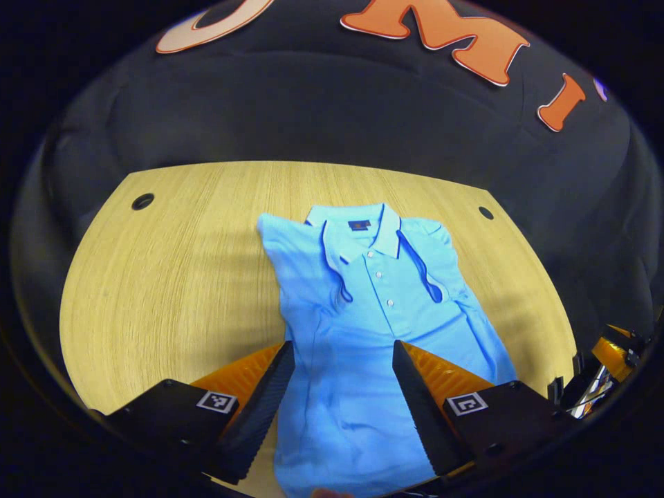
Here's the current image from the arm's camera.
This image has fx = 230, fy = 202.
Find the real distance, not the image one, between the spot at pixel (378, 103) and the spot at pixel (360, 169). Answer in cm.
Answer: I get 20.5 cm.
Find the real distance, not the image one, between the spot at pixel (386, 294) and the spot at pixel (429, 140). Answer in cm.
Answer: I get 41.6 cm.
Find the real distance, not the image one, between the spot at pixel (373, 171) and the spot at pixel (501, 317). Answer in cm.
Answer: I get 47.5 cm.
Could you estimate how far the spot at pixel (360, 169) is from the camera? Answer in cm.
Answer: The depth is 51.7 cm.
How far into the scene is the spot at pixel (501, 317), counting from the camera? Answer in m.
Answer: Close to 0.299 m.
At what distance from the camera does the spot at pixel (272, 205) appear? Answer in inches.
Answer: It's roughly 15.0 in from the lens.
